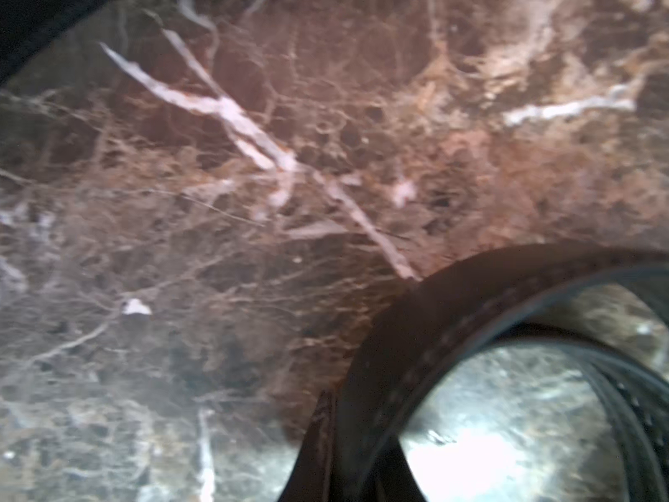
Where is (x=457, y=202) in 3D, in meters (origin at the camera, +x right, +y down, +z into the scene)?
(0.039, -0.014, 0.087)

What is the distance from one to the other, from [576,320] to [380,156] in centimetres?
8.0

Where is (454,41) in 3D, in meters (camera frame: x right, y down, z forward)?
(0.037, -0.060, 0.083)

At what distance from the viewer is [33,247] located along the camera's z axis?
0.104 m

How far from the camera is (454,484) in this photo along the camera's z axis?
0.093 metres

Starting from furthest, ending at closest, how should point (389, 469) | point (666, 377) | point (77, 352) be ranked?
point (77, 352), point (666, 377), point (389, 469)

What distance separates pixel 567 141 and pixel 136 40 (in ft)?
0.459

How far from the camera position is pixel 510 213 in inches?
3.35

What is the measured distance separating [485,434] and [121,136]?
0.152 metres

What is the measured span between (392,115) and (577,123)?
56mm

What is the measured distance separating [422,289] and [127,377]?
4.19 inches

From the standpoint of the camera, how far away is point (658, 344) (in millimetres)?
85

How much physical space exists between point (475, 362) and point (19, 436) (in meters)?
0.165

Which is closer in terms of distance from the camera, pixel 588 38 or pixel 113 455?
pixel 588 38

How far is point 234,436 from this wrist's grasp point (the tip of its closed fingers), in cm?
4.1

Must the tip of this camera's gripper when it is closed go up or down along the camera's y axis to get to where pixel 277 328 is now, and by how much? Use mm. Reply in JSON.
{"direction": "up", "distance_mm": 24}

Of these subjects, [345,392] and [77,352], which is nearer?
[345,392]

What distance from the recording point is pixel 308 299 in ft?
0.309

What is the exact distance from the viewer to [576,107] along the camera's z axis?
8.0 cm

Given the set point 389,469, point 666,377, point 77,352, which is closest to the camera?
point 389,469

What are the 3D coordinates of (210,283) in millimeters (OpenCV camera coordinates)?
(-42, 10, 98)

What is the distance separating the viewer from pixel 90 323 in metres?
0.105

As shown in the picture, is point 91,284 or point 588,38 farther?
point 91,284

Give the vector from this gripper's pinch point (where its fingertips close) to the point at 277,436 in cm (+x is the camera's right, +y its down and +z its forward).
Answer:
(-2.4, 1.0, 0.2)

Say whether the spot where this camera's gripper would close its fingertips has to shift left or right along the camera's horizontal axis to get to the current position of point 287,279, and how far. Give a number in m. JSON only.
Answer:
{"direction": "left", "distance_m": 0.021}

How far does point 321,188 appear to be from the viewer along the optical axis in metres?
0.092

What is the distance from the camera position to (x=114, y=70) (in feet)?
0.313
